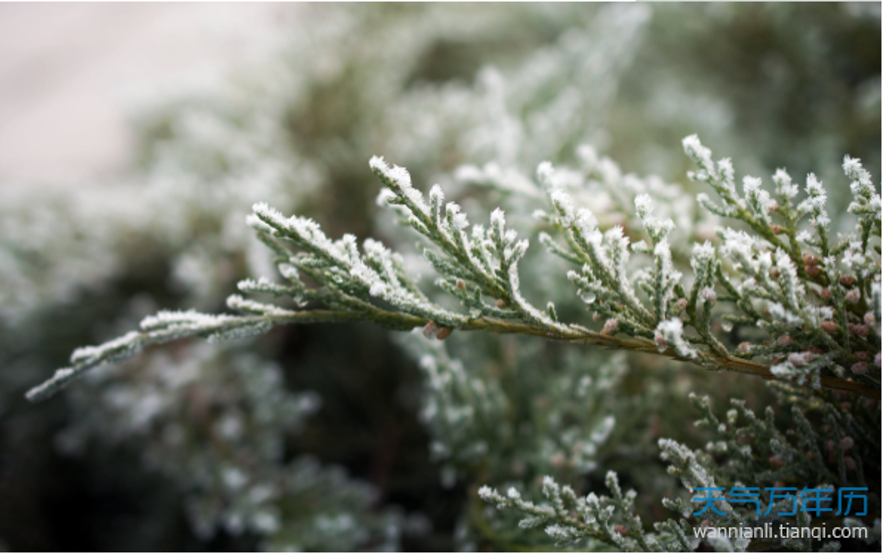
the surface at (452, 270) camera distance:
13 centimetres
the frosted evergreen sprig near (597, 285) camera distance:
13 centimetres
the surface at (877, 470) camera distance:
14 centimetres
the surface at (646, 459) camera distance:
18 centimetres
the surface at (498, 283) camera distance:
13 centimetres
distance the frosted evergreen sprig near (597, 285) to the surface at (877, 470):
8 centimetres
